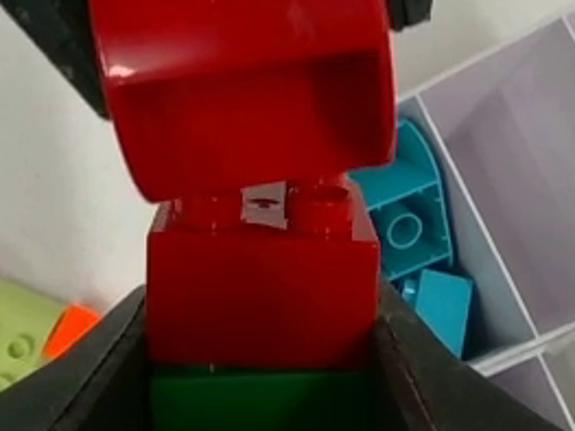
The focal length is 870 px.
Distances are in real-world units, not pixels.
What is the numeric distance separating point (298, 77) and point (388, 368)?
3.6 centimetres

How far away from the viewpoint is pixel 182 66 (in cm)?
9.6

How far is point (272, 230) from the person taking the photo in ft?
0.394

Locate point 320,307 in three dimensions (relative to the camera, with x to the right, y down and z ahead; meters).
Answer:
(0.005, 0.013, 0.122)

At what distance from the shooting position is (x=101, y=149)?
375 mm

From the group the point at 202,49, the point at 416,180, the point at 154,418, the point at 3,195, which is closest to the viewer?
the point at 202,49

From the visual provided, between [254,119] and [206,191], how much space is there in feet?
0.041

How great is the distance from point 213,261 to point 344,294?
19 millimetres

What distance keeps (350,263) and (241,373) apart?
0.023 m

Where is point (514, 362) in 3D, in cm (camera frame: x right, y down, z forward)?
(7.3, 4.7, 27.9)

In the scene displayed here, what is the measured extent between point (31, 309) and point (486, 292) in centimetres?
17.5

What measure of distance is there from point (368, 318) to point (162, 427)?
34mm

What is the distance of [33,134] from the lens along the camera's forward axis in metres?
0.374

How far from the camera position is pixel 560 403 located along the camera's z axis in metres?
0.275

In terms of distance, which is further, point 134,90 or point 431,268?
point 431,268

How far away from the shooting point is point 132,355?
0.112 metres

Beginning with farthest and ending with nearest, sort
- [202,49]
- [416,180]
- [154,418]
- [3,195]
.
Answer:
[3,195]
[416,180]
[154,418]
[202,49]

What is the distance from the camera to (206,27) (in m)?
0.095

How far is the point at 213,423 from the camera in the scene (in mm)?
127

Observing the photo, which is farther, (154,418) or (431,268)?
(431,268)

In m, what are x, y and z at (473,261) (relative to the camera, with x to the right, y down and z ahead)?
(0.065, 0.016, 0.303)

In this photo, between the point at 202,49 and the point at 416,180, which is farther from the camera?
the point at 416,180

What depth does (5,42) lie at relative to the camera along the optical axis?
38.3cm
